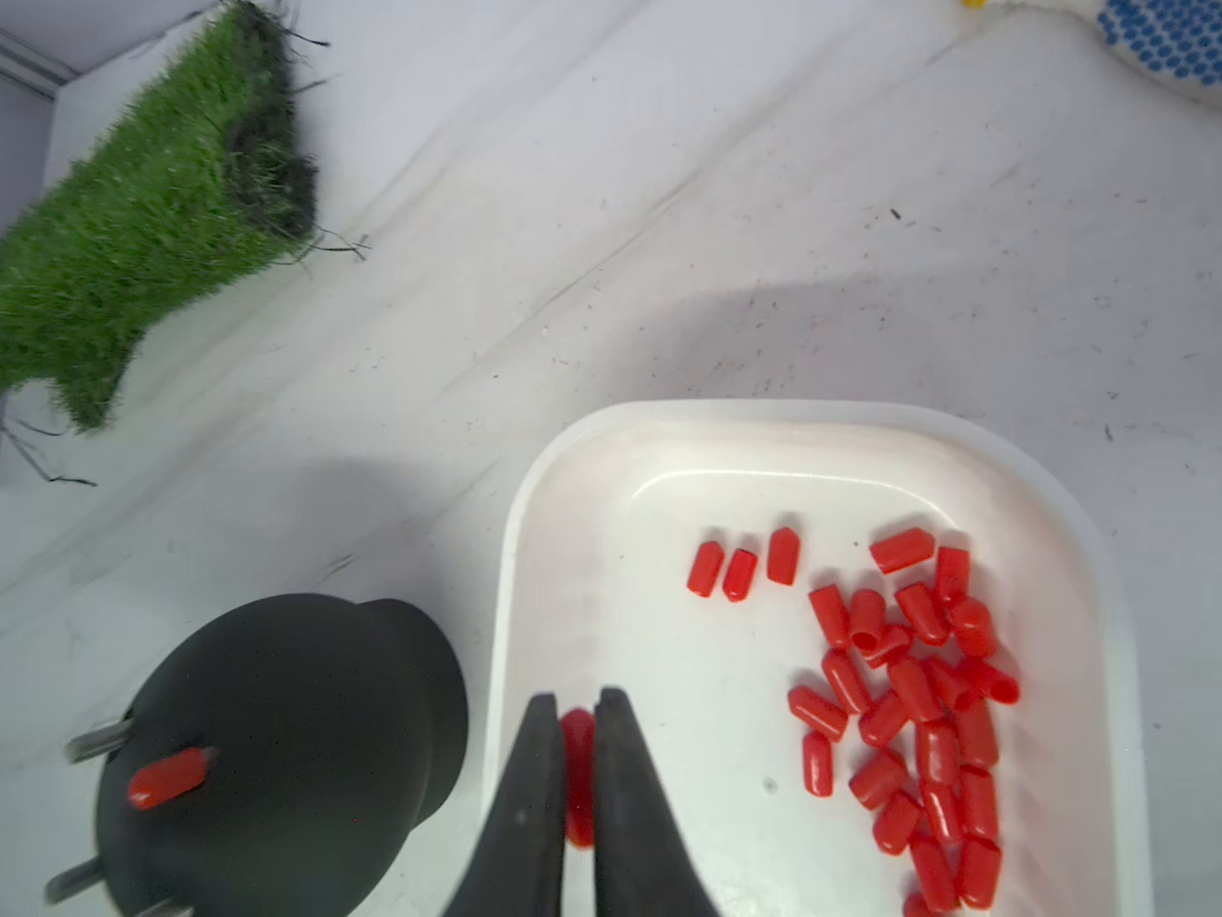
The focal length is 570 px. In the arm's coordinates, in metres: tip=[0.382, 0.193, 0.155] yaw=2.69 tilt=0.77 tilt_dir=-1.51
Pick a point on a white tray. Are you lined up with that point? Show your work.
White tray: pixel (658, 472)
Where the gripper would land if lowered vertically: (731, 608)
Offset right in the picture: about -0.027 m
Offset up in the picture: about 0.049 m
Picture right, in the arm's axes = (cos(yaw), sin(yaw)) = (cos(2.69), sin(2.69)) = (-0.900, 0.436)
Picture up, in the arm's axes = (-sin(yaw), cos(yaw)) = (-0.436, -0.900)
Move = offset right * picture right + offset up * picture up = -0.027 * (-0.900, 0.436) + 0.049 * (-0.436, -0.900) = (0.003, -0.056) m
New position = tip + move = (0.382, 0.193) + (0.003, -0.056) = (0.385, 0.137) m
Length of the move = sqrt(0.003^2 + (-0.056)^2) = 0.056 m
Lined up (within 0.02 m)? 0.056 >= 0.02, so no
